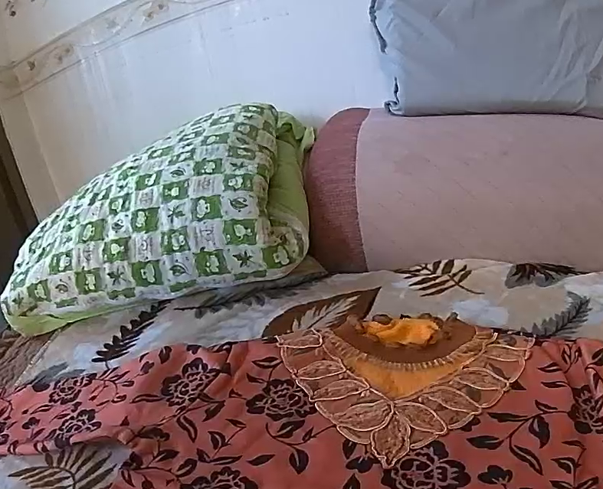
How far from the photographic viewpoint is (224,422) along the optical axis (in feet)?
1.42

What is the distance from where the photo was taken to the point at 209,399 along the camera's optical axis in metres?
0.47

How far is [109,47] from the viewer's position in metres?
1.03

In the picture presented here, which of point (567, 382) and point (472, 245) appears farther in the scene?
point (472, 245)

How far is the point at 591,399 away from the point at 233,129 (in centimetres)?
65.2

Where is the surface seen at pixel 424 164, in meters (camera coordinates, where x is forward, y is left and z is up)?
(0.700, -0.183, 0.128)

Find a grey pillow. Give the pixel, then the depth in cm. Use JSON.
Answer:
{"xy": [527, 22], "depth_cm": 66.8}

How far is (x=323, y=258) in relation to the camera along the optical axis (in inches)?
29.99

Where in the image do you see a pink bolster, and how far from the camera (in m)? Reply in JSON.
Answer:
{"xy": [527, 190], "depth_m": 0.642}

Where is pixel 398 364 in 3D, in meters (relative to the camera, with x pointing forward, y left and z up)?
(0.470, -0.100, -0.123)

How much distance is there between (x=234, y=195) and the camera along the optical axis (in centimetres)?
65.6

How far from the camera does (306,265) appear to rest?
74.5cm

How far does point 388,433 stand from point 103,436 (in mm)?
289

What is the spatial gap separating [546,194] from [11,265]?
1.25m

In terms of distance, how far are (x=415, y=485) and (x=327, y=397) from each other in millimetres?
137

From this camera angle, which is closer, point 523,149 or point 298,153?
point 523,149

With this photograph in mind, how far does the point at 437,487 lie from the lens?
1.059 feet

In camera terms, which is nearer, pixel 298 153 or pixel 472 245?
pixel 472 245

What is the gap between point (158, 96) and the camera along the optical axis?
3.481 ft
